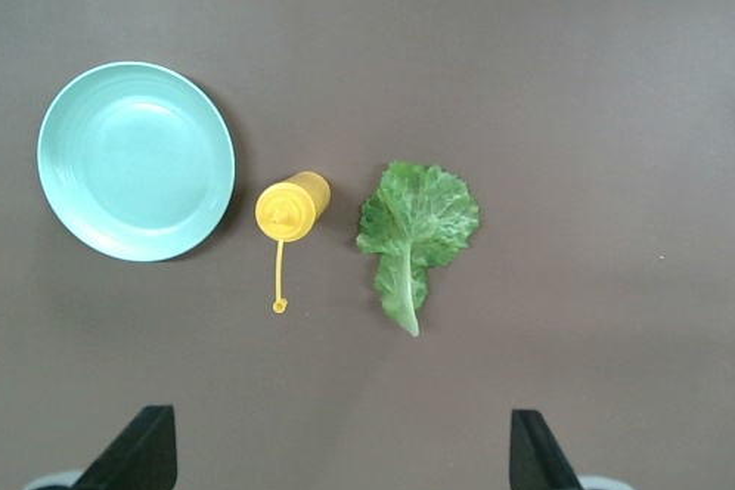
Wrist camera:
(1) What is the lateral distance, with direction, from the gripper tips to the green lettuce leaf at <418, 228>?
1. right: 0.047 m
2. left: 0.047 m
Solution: 1
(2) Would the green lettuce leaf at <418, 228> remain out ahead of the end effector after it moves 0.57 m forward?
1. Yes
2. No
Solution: 2
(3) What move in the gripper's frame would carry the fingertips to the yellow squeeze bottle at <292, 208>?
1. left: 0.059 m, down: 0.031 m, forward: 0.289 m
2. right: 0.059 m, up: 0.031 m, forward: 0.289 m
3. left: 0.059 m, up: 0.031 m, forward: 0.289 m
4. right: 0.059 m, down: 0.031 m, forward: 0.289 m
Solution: 3
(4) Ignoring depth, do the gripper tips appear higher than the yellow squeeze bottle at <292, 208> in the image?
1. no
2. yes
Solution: 1
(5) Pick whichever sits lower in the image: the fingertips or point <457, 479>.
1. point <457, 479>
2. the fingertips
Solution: 1
